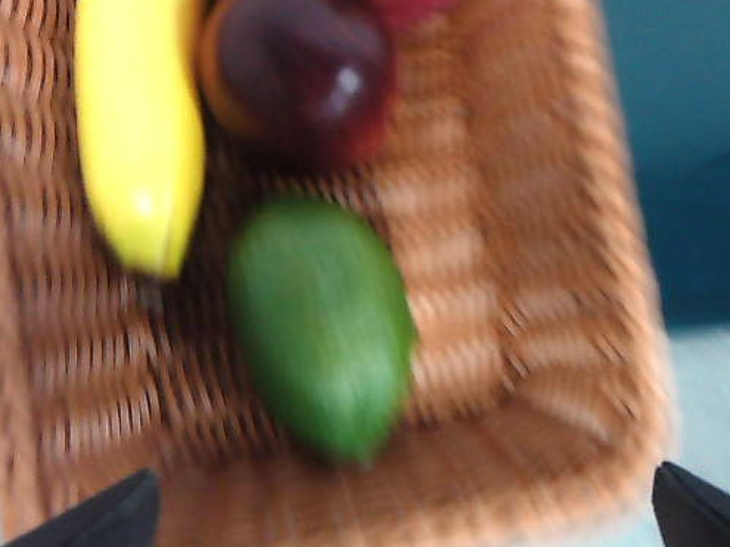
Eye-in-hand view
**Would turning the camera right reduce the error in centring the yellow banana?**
No.

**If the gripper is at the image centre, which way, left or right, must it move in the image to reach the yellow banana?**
Left.

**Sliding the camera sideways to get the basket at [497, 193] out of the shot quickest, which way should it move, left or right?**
Left.

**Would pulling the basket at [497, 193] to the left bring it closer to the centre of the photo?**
Yes.

